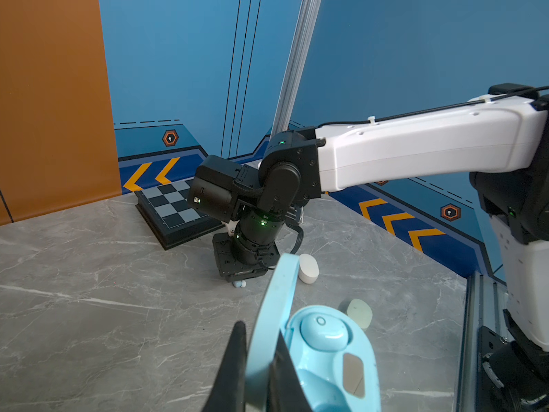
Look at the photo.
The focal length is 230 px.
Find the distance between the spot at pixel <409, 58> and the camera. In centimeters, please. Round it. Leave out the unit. 64
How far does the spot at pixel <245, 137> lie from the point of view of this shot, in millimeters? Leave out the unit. 826
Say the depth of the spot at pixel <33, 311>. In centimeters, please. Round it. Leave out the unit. 30
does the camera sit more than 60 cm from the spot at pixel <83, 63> no
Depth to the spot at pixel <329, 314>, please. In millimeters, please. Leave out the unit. 102
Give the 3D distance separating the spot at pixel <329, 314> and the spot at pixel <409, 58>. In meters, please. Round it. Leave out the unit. 0.75
